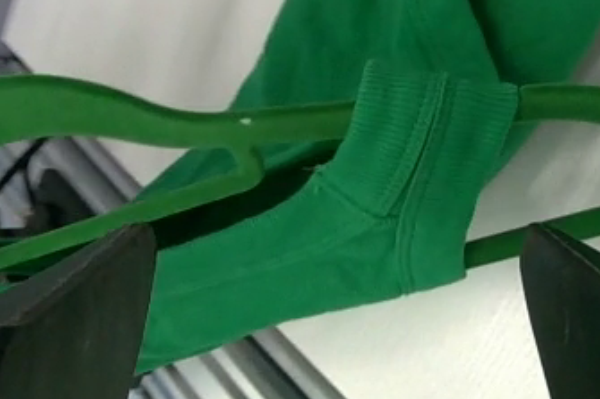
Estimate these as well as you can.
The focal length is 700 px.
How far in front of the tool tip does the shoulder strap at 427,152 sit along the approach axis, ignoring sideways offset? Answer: Roughly 51mm.
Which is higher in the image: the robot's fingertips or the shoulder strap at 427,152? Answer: In the image, the shoulder strap at 427,152 appears higher than the robot's fingertips.
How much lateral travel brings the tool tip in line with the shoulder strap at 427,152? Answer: That's 26mm right.
